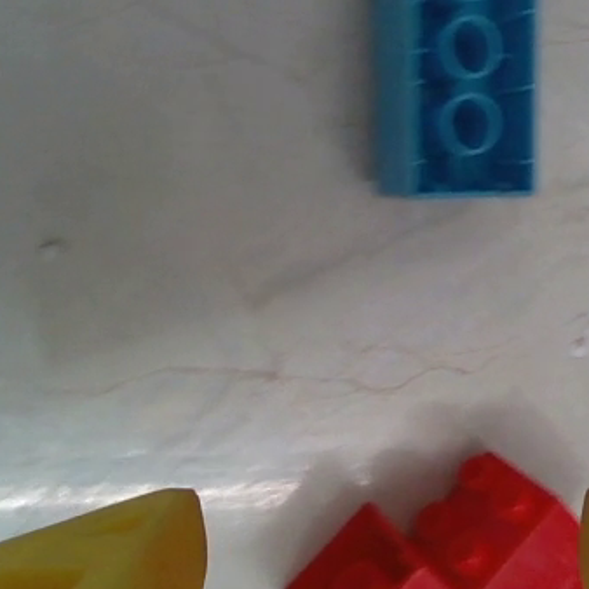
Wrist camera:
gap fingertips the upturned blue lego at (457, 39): 4 in.
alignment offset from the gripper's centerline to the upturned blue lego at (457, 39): Right by 1 in / up by 2 in.
